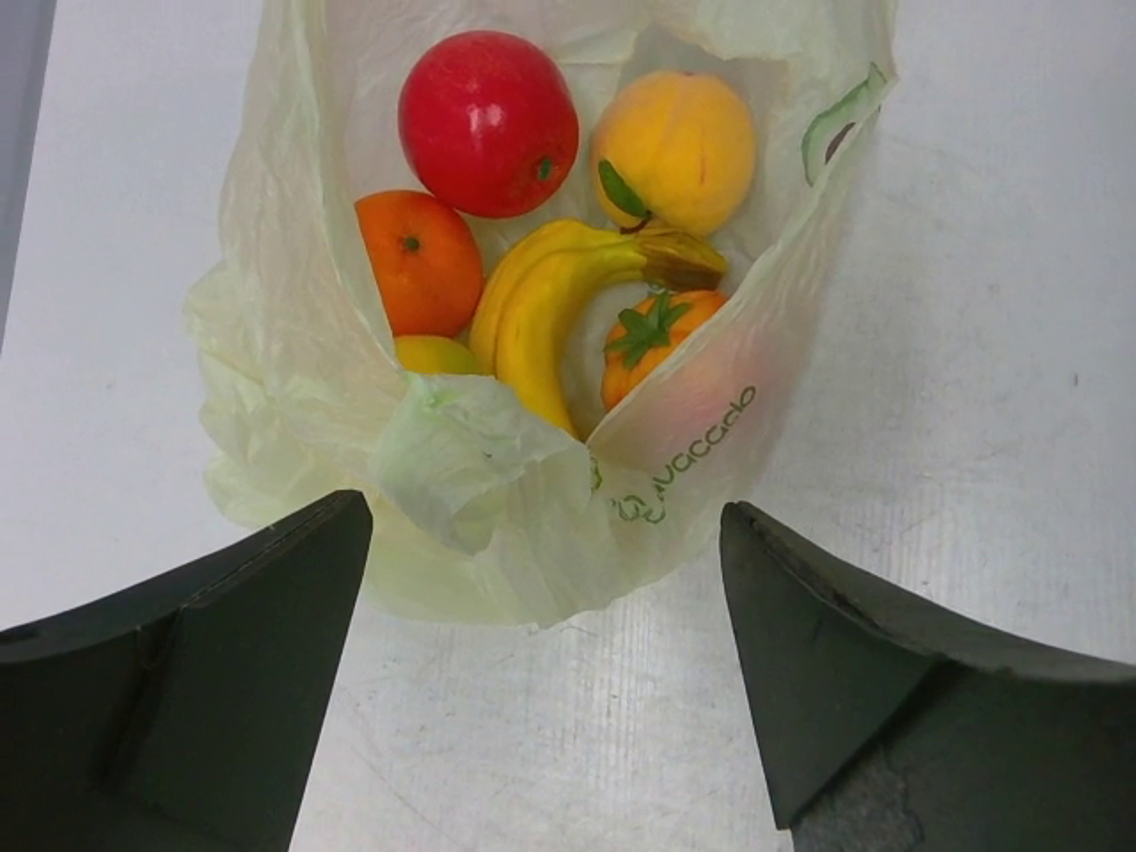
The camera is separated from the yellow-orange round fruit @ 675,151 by 30.9 centimeters.
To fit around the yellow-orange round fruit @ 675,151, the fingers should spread 7.6 centimeters.
